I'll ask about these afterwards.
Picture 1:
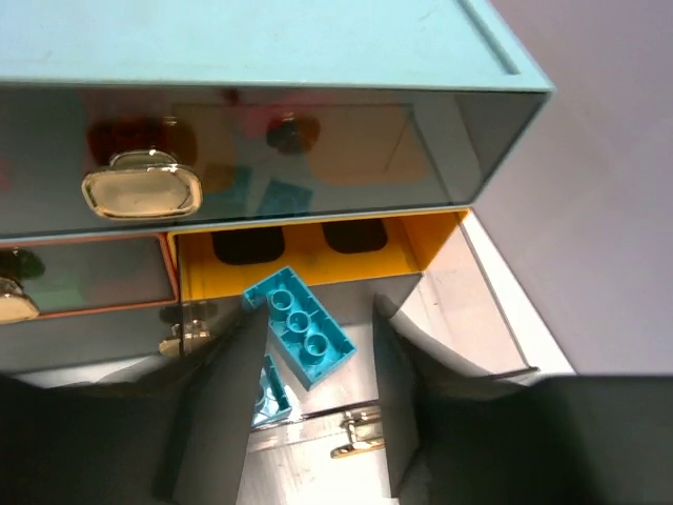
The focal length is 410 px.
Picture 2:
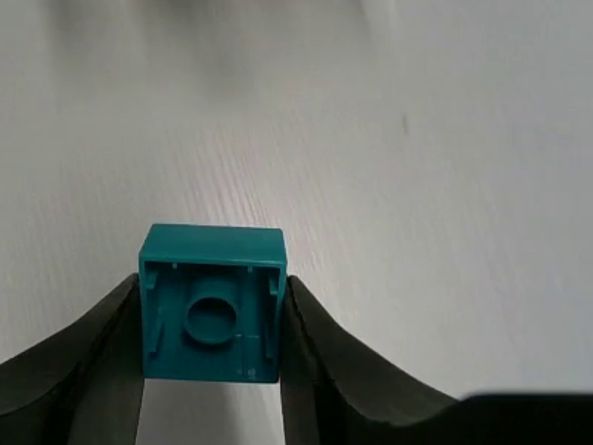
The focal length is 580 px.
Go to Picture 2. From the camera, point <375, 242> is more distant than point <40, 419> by 23.8 cm.
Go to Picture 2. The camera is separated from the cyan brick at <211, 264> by 11.8 cm.
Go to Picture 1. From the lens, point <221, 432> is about 9.4 cm away.
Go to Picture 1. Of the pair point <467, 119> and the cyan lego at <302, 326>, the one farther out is the cyan lego at <302, 326>.
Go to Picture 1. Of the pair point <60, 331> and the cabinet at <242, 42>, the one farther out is point <60, 331>.
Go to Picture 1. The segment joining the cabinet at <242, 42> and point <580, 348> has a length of 36.5 cm.
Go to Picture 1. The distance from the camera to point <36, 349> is 25.5 cm.
